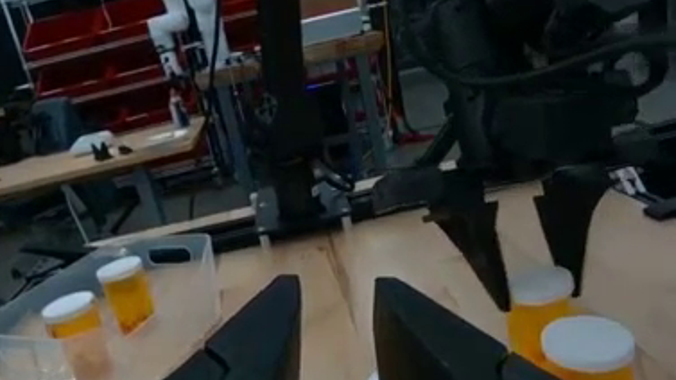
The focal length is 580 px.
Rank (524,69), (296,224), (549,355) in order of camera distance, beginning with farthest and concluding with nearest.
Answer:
(296,224), (524,69), (549,355)

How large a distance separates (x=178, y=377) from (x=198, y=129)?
2.288m

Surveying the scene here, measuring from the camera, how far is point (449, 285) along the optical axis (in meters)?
0.538

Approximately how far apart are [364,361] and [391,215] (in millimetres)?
315

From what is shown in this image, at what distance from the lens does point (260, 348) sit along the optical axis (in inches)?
2.91

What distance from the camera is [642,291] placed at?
1.541 feet

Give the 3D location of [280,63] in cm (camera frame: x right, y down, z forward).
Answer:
(-6.5, -14.1, 65.0)

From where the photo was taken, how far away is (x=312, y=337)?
492 millimetres

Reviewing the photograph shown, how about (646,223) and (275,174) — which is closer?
(646,223)

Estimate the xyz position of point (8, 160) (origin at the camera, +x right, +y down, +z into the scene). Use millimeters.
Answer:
(-1706, -154, 2876)

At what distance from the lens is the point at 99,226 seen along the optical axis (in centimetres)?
339.0

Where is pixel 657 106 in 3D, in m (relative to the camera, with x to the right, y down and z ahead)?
(1.826, -0.477, 3.474)

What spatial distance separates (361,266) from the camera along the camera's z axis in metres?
0.614

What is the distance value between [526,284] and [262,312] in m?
0.335

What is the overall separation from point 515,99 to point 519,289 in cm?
12.5

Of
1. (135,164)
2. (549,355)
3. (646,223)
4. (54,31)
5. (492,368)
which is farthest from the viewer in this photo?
(54,31)

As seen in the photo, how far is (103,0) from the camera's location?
13.182 ft

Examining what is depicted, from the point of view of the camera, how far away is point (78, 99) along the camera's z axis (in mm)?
3590

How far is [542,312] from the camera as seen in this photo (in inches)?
14.66

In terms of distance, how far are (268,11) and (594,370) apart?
470 millimetres

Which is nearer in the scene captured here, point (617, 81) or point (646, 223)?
point (617, 81)

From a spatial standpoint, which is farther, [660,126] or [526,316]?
[660,126]

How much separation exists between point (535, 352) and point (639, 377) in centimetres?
6.5
